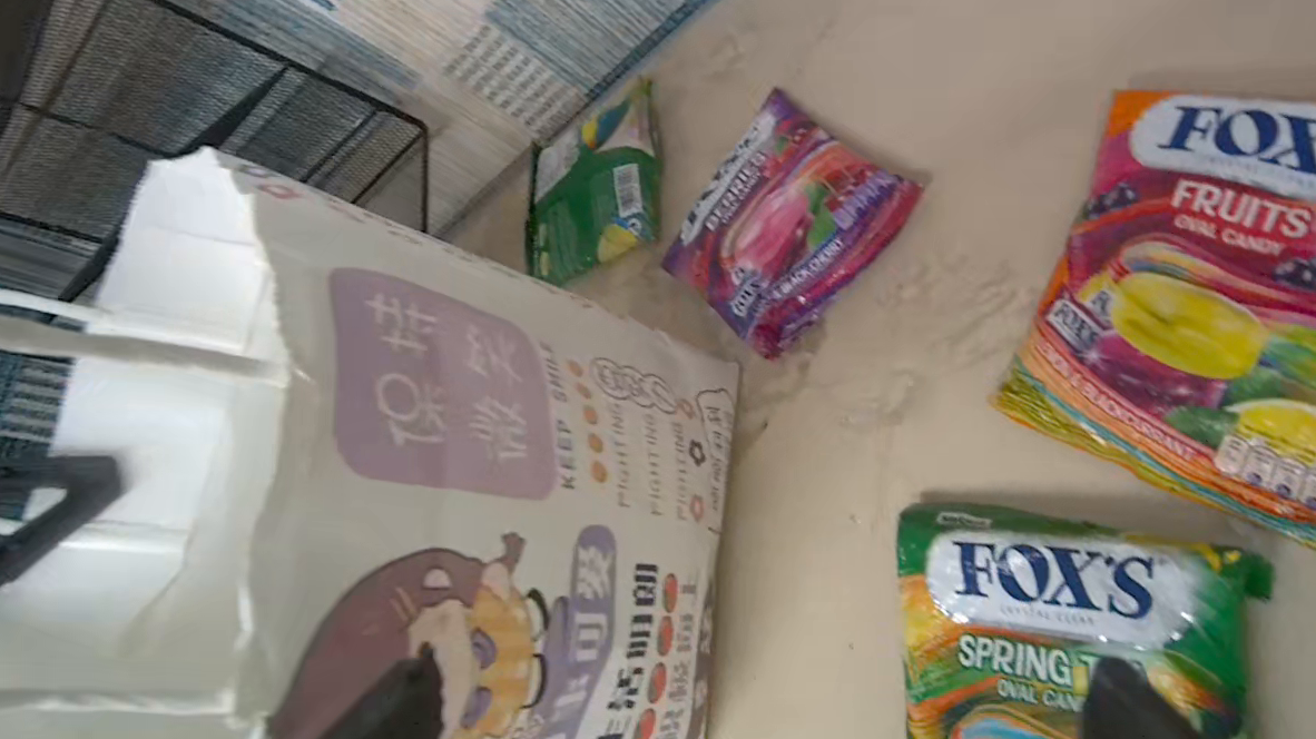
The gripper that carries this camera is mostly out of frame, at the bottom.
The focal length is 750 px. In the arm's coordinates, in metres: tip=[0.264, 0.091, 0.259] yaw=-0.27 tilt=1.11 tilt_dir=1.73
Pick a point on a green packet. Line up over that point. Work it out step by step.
Green packet: pixel (1033, 595)
Going straight down, the gripper lands at: (1204, 707)
Gap right in the image ≈ -0.042 m
Gap up in the image ≈ 0.035 m
Image right, in the arm's axes = (cos(yaw), sin(yaw)) = (cos(-0.27), sin(-0.27)) = (0.964, -0.267)
Image up, in the arm's axes = (-sin(yaw), cos(yaw)) = (0.267, 0.964)
Move = gap right · image right + gap up · image up = -0.042 · (0.964, -0.267) + 0.035 · (0.267, 0.964) = (-0.031, 0.045) m
New position = tip + move = (0.264, 0.091) + (-0.031, 0.045) = (0.233, 0.136) m
Distance to move = √((-0.031)² + 0.045²) = 0.055 m
Lined up already (within 0.02 m)? 0.055 ≥ 0.02, so no
